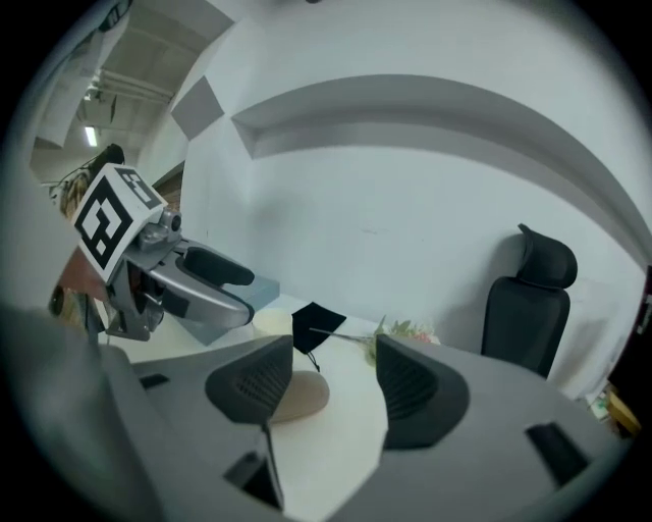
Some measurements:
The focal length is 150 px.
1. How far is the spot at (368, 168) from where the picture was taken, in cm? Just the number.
45.3
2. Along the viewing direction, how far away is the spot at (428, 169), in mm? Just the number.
386
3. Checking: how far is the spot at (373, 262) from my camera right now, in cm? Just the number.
49.6
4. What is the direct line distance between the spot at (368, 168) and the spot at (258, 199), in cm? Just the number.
48.2
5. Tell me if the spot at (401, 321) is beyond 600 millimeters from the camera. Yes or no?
No.
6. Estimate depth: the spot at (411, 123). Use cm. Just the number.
37.0
